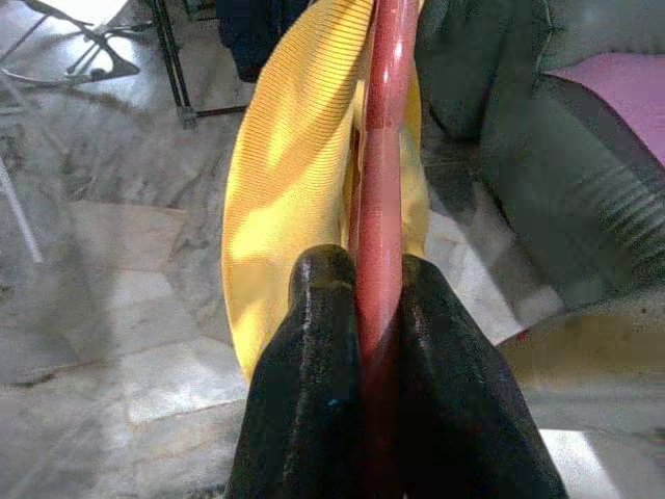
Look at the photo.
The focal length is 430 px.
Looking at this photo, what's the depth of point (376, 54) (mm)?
86 millimetres or so.
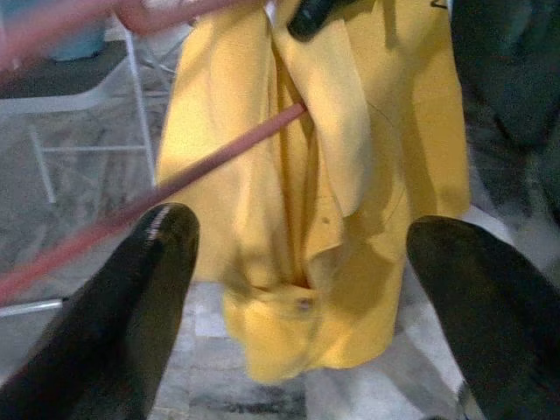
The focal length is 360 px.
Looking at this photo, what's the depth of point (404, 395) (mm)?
730 millimetres or so.
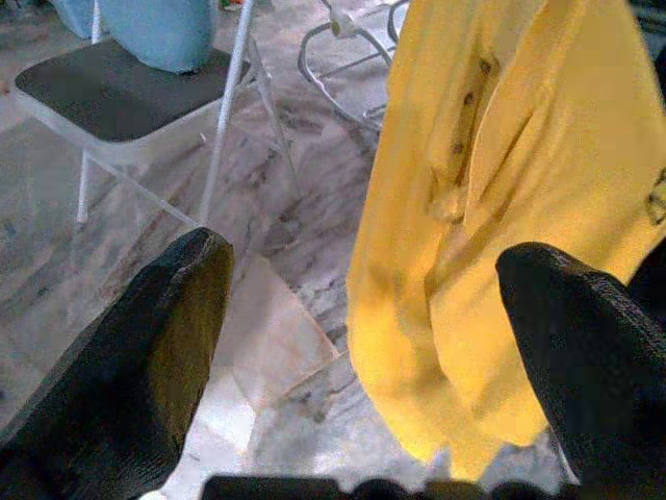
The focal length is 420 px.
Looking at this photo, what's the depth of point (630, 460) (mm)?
62 millimetres or so.
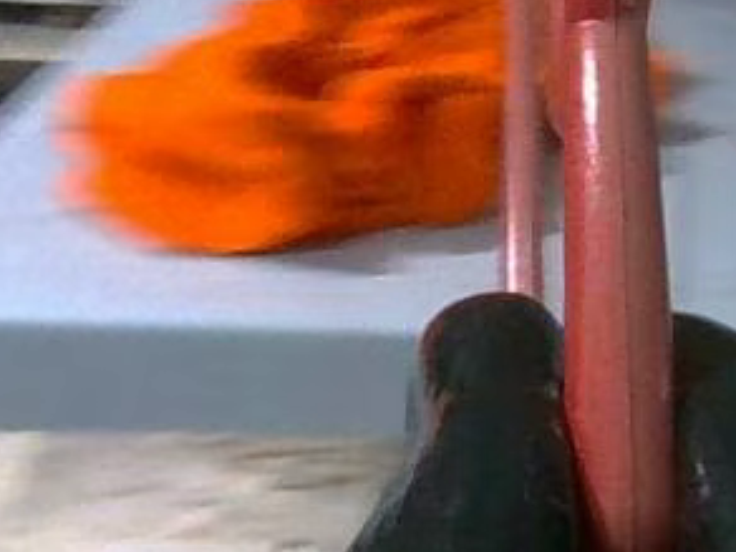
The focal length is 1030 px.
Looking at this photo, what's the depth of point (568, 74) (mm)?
83 millimetres or so.
